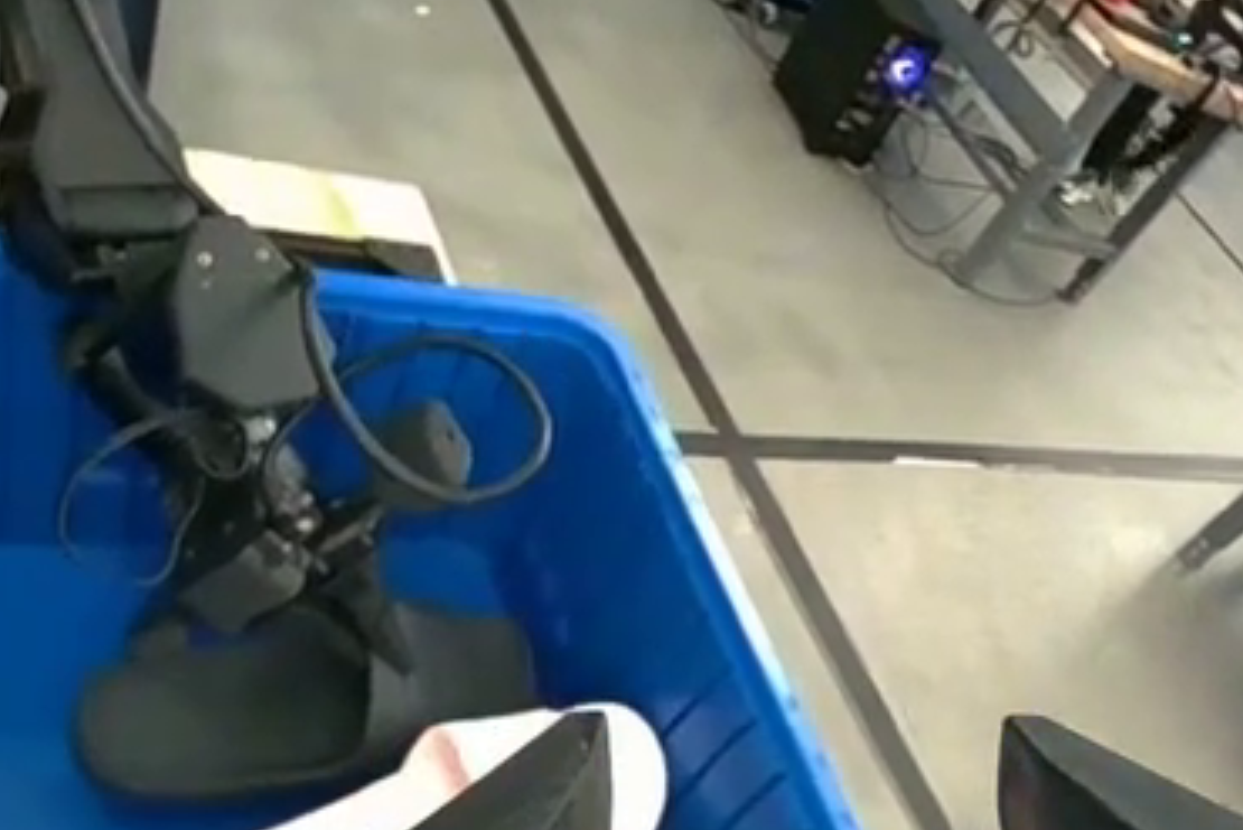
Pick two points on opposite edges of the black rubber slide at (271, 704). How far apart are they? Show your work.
Physical size ≈ 24.1 cm
Opposite edges: (80, 728), (530, 672)
Apparent size = √((530 − 80)² + (728 − 672)²) = 453 px
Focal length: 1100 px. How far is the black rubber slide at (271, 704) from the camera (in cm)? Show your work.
Distance = focal length × physical size ÷ apparent size = 1100 × 24.1 ÷ 453 = 58.5 cm
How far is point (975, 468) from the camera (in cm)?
292.6
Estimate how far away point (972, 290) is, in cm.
360.4
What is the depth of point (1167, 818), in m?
0.083
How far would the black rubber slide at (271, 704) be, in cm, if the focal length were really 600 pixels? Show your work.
Distance = focal length × physical size ÷ apparent size = 600 × 24.1 ÷ 453 = 31.9 cm
